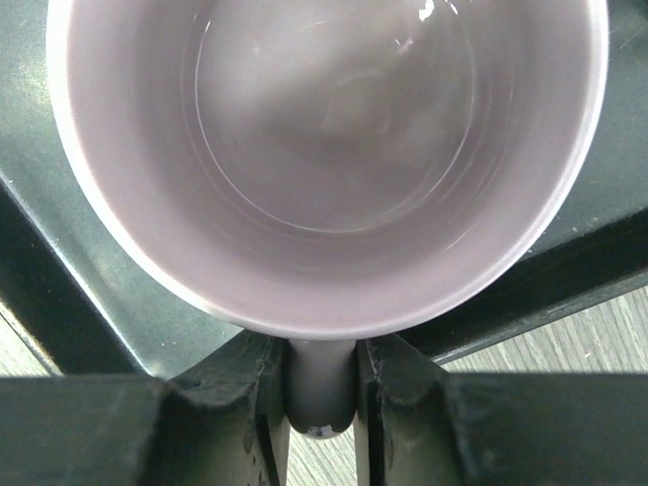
- Camera distance of the point at (162, 163)? Report lengths in centimeters. Return JSON.
- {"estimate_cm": 10.6}
- How far does the camera sit from the point at (35, 343)? Report lengths in centimeters. Return JSON.
- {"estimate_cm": 16.5}
- What's the depth to the point at (161, 232)? Report lengths in centimeters. Return JSON.
- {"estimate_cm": 8.8}
